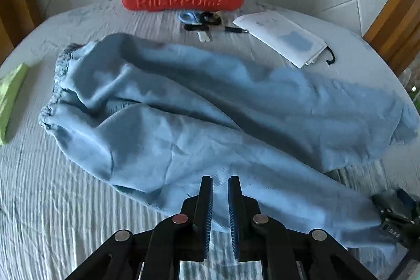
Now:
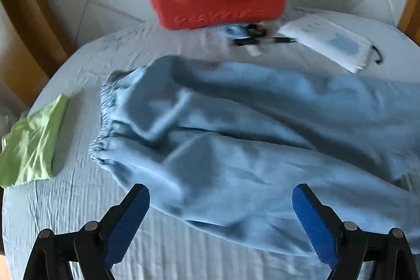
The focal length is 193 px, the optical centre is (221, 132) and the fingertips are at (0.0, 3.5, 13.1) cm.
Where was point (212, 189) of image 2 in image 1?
[137, 156]
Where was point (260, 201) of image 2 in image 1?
[179, 171]
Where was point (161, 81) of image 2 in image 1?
[109, 55]
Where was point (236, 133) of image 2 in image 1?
[165, 107]
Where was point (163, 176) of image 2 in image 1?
[97, 142]
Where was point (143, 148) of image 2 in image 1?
[83, 115]
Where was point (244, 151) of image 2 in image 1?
[169, 123]
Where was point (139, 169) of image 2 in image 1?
[78, 134]
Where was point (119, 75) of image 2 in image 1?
[74, 47]
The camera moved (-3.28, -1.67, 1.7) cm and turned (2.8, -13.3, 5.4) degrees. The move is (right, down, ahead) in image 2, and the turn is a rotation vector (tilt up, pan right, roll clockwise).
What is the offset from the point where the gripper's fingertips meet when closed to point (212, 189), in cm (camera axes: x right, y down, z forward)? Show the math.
Match in image 1: (137, 156)
Lens distortion: too large to triangulate
Depth ≈ 20.2 cm
Right of the camera = (x - centre x) × depth / focal length = (212 - 221) × 20.2 / 193 = -0.9 cm
Down from the camera = (y - centre y) × depth / focal length = (189 - 132) × 20.2 / 193 = 6.0 cm
From the fingertips = (right, down, depth) - fingertips = (-0.9, 6.0, 20.2) - (0.0, 3.5, 13.1) = (-0.9, 2.5, 7.1) cm
Between the fingers? no
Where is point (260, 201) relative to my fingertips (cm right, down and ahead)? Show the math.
Match in image 1: (179, 171)
Lens distortion: too large to triangulate
Depth ≈ 19.0 cm
Right of the camera ≈ 4.1 cm
Down from the camera ≈ 7.2 cm
From the fingertips = (right, down, depth) - fingertips = (4.1, 7.2, 19.0) - (0.0, 3.5, 13.1) = (4.1, 3.7, 5.9) cm
Between the fingers? no
